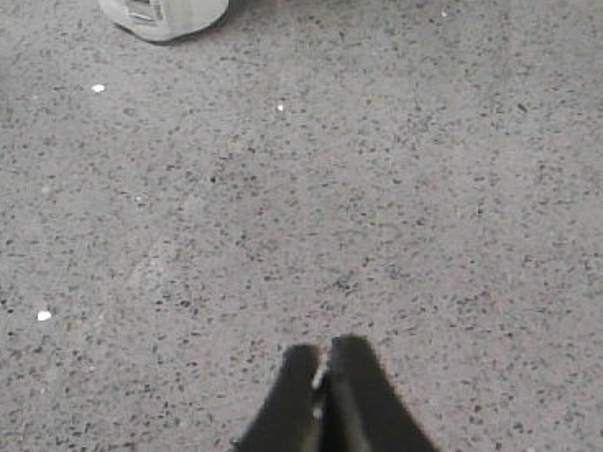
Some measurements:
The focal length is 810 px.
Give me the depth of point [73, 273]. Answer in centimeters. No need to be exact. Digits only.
34
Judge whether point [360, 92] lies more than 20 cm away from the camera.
Yes.
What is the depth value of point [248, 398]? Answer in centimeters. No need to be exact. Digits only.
30
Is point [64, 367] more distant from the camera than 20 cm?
Yes.
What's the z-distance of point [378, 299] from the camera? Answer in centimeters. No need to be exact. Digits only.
33
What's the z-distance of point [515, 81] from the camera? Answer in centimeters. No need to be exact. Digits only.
40
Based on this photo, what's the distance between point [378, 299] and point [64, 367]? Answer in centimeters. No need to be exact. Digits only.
12
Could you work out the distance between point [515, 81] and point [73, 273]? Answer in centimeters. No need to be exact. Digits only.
23
